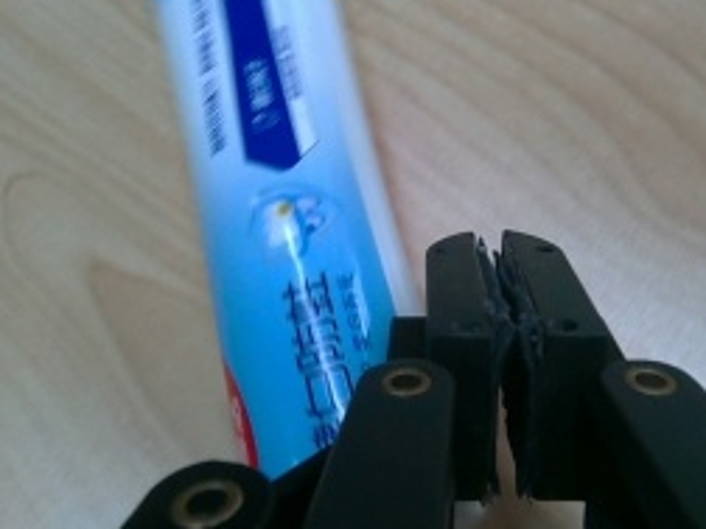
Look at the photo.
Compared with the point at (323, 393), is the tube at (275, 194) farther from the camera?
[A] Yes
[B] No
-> [A]
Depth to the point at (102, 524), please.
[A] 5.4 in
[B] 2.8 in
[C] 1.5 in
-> [A]
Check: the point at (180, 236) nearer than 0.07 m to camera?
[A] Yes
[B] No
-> [B]
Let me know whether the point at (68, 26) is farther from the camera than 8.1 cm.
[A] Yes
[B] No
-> [A]
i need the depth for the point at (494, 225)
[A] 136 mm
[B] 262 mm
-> [A]
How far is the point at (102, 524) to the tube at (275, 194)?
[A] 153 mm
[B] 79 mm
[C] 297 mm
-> [B]
